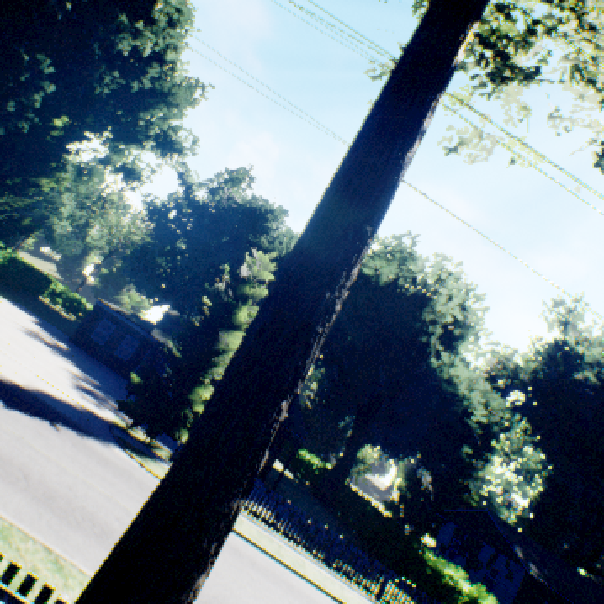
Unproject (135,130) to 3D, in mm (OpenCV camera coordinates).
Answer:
(-16442, -16895, 49709)

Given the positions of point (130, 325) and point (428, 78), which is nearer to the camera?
point (428, 78)

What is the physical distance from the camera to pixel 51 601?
7795 millimetres

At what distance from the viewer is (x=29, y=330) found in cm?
2947

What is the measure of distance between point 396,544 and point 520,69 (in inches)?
1359

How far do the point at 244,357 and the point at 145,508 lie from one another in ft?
3.88

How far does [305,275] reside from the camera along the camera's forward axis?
13.2 feet

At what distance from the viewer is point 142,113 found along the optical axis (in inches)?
2008

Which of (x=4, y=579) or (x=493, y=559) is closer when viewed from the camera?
(x=4, y=579)

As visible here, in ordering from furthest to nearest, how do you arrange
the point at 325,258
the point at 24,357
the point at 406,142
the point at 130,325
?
the point at 130,325 > the point at 24,357 > the point at 406,142 > the point at 325,258

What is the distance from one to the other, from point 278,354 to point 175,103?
160 feet

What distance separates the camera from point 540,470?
82.8 metres

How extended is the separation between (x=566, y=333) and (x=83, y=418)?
64.9 meters

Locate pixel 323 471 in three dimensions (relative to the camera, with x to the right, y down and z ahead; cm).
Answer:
(165, 1474, 5194)

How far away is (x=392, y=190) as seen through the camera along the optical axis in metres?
4.32

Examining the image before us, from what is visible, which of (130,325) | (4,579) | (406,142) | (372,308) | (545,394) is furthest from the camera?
(545,394)

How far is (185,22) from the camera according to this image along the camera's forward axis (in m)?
40.0

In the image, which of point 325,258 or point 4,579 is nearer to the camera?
point 325,258

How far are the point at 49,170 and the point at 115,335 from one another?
1550 centimetres

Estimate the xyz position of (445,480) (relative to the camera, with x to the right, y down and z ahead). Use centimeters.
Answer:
(1653, 2040, 7027)

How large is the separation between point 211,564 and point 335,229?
7.83ft

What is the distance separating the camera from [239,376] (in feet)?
12.7

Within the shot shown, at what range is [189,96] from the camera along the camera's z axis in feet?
167
